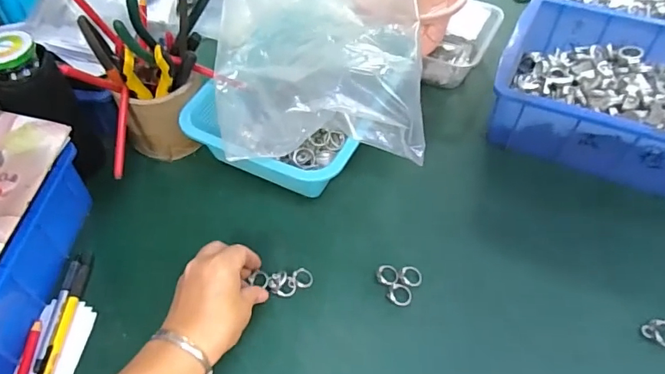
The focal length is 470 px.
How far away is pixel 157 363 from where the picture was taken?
329mm

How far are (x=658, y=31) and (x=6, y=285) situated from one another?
2.457 feet

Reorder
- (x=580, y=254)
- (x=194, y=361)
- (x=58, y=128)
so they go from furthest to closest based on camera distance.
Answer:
(x=580, y=254)
(x=58, y=128)
(x=194, y=361)

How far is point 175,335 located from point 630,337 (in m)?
0.395

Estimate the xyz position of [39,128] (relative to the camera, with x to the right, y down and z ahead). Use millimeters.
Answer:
(-267, -53, 411)

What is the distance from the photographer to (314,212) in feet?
1.667

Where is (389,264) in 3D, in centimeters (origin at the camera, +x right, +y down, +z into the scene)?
(5.6, 7.7, 47.0)

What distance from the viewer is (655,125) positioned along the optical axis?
516 mm

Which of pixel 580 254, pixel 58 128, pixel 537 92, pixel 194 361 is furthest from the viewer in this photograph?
pixel 537 92

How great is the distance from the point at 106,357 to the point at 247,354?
13.0 centimetres

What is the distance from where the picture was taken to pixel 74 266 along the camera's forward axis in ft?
1.500

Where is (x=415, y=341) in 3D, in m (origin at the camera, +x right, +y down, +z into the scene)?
(0.073, 0.139, 0.429)

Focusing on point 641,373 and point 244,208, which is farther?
point 244,208

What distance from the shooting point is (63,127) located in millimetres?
420

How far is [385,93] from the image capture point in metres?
0.450

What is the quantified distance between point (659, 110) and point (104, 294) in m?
0.606

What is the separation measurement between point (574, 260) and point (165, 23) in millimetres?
526

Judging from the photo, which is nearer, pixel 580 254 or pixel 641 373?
pixel 641 373

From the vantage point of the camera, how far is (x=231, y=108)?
18.61 inches

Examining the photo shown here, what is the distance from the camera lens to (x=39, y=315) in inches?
16.75

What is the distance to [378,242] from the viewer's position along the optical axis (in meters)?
0.486

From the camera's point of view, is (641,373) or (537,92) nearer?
(641,373)

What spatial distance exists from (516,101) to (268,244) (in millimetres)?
307
